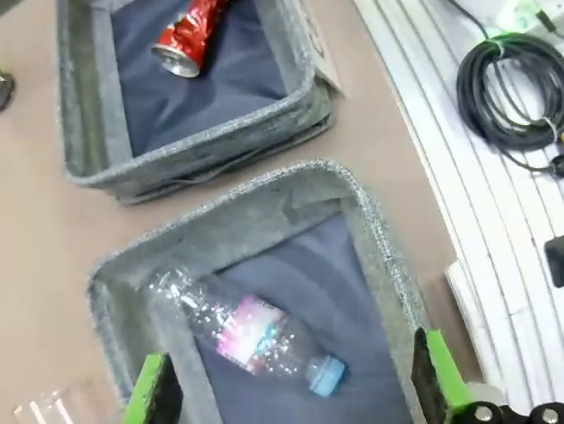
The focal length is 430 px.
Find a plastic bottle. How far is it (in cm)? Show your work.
Location: (245, 329)
Endpoints: (229, 360), (262, 301)
Apparent span = √((262 - 229)² + (360 - 301)²) = 68 px
Physical span ≈ 5.2 cm
Depth = focal length × physical span / apparent span = 430 × 5.2 / 68 = 32.9 cm
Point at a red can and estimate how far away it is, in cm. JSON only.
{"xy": [179, 48], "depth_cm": 35.3}
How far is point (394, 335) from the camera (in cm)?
33.2
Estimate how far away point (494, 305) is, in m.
0.46
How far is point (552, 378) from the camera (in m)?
0.43
